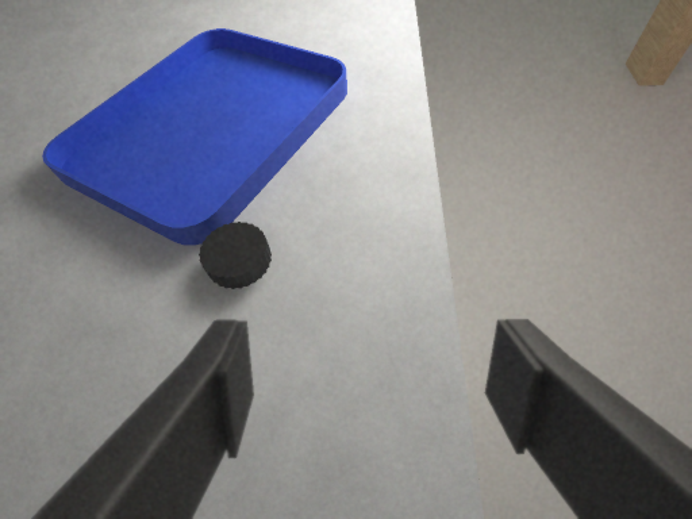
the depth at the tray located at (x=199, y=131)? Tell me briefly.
Around 0.441 meters.

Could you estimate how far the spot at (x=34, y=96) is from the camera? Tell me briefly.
Approximately 0.505 meters.

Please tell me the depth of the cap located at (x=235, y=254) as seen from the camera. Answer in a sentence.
It's 0.326 meters away.

